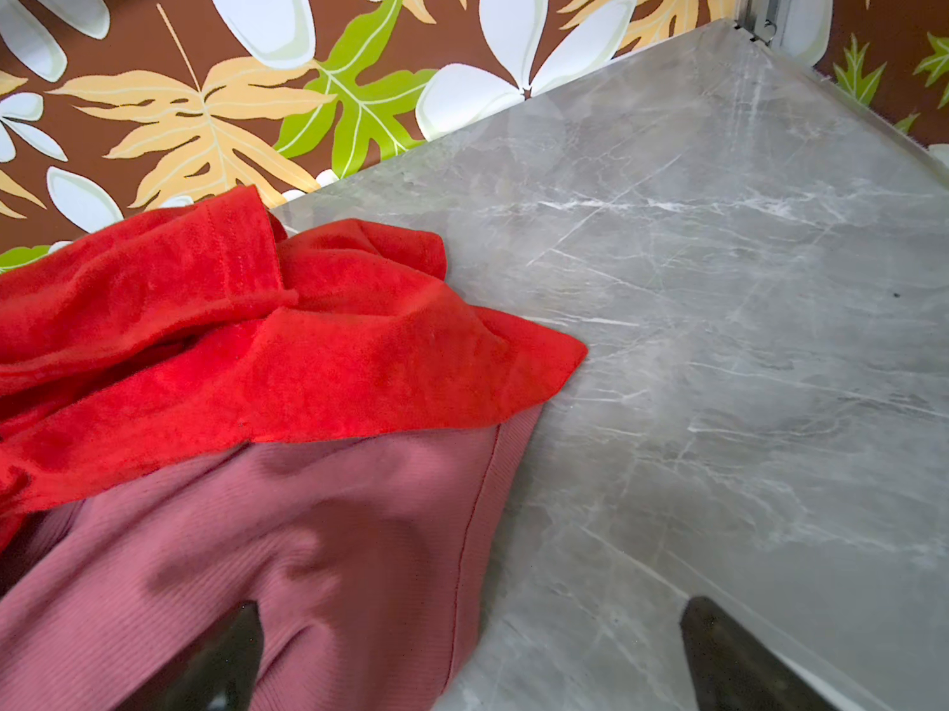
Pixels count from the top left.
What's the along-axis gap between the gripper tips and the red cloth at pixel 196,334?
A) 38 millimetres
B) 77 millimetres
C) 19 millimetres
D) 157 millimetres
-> B)
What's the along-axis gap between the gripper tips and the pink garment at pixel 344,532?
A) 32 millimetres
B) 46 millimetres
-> B)
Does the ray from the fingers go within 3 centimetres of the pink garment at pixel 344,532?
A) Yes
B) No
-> B)
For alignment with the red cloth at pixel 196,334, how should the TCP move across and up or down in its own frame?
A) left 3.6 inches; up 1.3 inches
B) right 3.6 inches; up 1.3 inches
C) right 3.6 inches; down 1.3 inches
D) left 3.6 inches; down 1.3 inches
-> A)
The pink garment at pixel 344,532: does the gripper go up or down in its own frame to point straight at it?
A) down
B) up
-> A)
